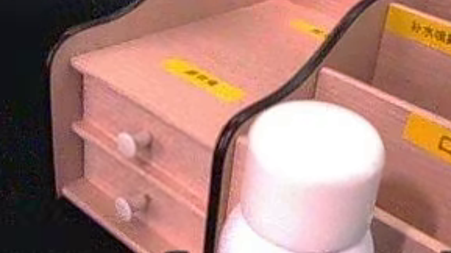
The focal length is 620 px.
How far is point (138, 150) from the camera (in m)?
0.286
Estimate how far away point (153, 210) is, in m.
0.308
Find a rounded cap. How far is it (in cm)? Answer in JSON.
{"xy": [316, 153], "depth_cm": 15.0}
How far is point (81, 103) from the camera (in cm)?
32.0
